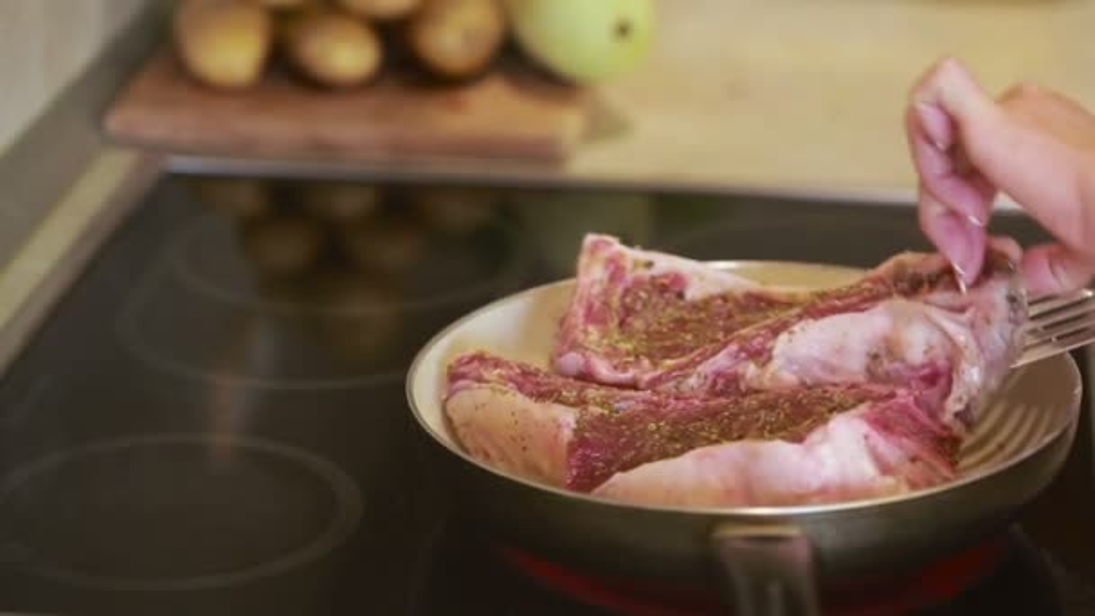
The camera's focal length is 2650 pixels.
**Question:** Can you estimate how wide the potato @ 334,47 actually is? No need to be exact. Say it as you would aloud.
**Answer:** six centimetres

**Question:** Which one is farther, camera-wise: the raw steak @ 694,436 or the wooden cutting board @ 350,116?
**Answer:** the wooden cutting board

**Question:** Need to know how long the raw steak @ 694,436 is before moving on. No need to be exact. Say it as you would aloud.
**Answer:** twenty-one centimetres

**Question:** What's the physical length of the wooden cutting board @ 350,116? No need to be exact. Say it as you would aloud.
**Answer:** twenty-eight centimetres

